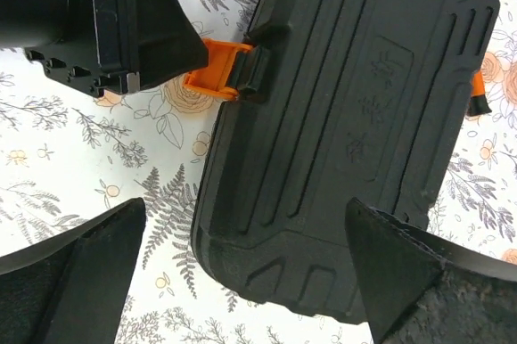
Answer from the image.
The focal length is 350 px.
1. Distance of the orange latch near 209,79 from the gripper fingertips?
11.3cm.
2. How far must the end effector move forward until its tips are level with the black tool case near 373,32?
9.5cm.
3. How much do the fingers need to go left or right to get in line with the black tool case near 373,32?
Right 7.0cm.
